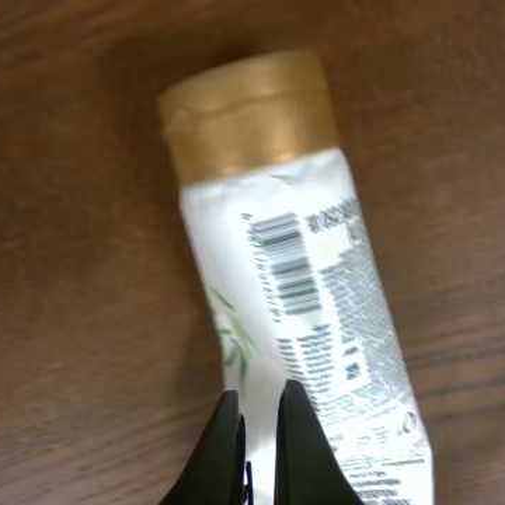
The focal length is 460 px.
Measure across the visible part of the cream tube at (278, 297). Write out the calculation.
True size: about 4.8 cm
Opposite edges: (213, 315), (376, 271)
Size in pixels = sqrt((376 - 213)^2 + (315 - 271)^2) = 169 px
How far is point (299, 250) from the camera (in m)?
0.116
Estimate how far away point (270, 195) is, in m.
0.115
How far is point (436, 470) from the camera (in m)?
0.168
